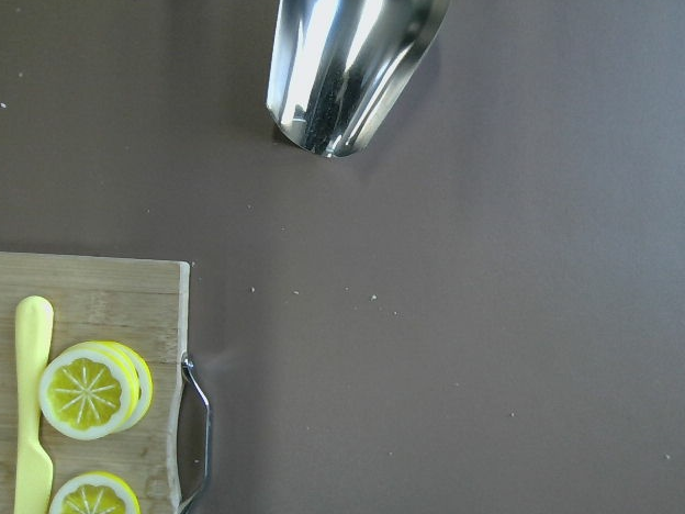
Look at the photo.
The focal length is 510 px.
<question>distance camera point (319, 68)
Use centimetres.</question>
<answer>31.2 centimetres</answer>
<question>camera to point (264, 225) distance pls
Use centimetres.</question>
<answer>34.0 centimetres</answer>
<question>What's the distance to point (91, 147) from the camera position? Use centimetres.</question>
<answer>33.9 centimetres</answer>
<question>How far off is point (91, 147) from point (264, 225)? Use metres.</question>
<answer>0.126 metres</answer>
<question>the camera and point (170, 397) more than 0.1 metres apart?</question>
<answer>yes</answer>
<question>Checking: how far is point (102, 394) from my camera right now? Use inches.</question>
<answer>12.4 inches</answer>
